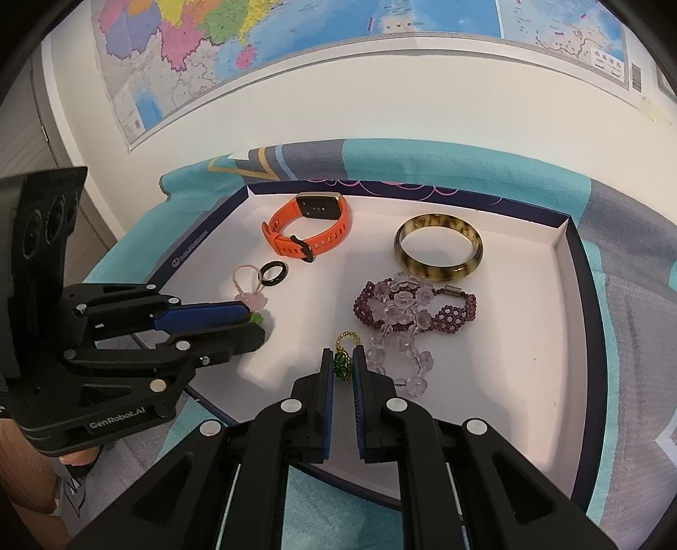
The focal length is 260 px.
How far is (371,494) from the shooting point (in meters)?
0.067

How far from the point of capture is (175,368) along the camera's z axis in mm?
93

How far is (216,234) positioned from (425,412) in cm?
22.9

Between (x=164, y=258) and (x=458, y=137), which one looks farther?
(x=164, y=258)

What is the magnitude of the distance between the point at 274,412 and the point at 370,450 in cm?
3.2

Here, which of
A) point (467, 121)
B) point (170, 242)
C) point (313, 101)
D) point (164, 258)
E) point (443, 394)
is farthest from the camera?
point (170, 242)

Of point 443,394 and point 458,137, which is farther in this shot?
point 458,137

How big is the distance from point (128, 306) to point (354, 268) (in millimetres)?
147

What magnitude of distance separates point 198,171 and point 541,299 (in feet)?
1.562

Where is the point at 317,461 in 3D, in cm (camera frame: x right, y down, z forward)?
(-0.7, 5.2, 6.6)

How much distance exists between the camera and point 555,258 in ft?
0.458

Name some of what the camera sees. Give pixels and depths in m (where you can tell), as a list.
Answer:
- dark green pendant [342, 367]: 0.125 m
- map [295, 38]

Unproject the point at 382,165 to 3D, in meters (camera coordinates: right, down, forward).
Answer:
(0.041, -0.124, 0.232)

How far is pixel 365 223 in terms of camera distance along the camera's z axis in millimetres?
199

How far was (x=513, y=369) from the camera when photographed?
0.107 metres

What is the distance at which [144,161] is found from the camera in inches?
17.36

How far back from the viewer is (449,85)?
0.159m

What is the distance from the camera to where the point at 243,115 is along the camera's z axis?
0.270 meters
